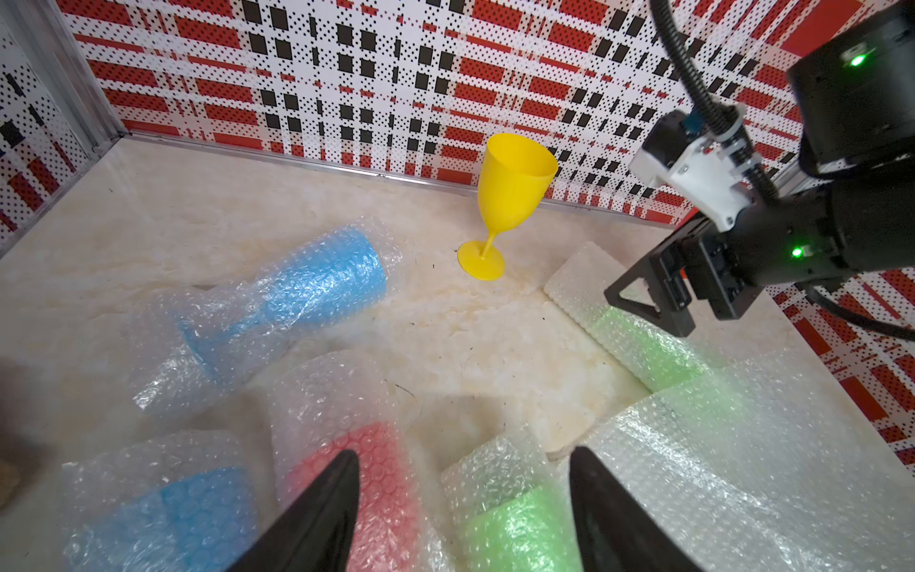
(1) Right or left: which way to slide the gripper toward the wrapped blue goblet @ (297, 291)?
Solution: Left
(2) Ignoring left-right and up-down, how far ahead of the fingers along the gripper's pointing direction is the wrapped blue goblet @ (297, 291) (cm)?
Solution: 19.9 cm
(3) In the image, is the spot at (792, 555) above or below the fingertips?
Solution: Below
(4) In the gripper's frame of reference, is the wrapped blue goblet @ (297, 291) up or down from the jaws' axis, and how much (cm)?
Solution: Down 5.3 cm
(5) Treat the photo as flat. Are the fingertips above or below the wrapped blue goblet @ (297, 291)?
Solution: Below
